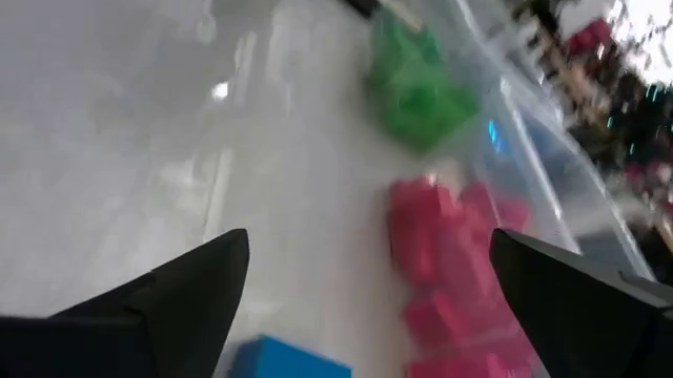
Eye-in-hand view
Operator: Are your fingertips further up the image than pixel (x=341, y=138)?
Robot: No.
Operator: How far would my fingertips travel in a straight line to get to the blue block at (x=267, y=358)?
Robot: About 10.5 cm.
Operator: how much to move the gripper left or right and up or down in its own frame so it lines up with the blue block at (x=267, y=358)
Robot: Left 4.5 cm, then down 8.8 cm.
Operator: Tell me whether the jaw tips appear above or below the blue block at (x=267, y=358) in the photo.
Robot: Above.
